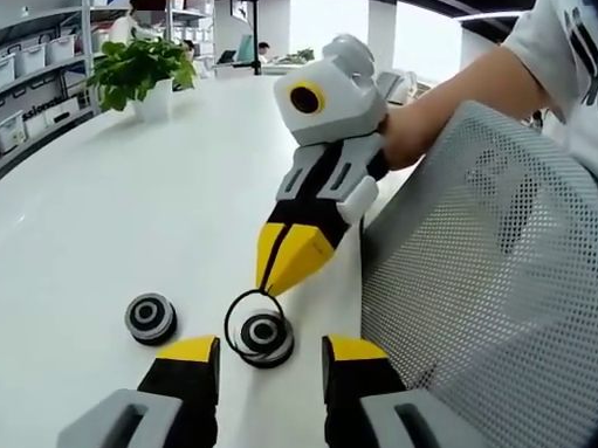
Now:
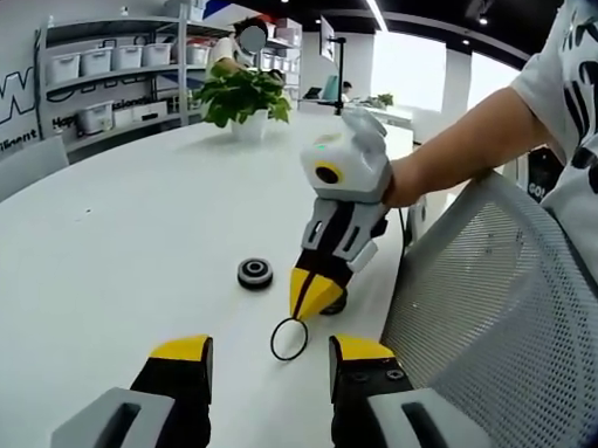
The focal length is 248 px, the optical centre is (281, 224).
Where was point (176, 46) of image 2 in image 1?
[80, 36]
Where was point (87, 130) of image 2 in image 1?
[2, 149]
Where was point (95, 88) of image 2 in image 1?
[4, 102]
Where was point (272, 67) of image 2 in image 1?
[183, 39]
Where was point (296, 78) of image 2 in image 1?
[211, 47]
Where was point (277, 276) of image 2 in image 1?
[187, 313]
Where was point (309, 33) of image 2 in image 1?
[222, 0]
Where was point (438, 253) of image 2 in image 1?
[417, 230]
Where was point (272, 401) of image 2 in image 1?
out of view
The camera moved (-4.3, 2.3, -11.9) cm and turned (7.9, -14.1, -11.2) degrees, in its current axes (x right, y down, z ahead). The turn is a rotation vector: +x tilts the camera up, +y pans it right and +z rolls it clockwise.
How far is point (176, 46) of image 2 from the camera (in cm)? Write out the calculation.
Match in image 1: (80, 36)
Lens distortion: too large to triangulate
Depth ≈ 196.7 cm
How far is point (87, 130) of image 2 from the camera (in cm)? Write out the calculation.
Match in image 1: (2, 149)
Lens distortion: too large to triangulate
Depth ≈ 165.7 cm
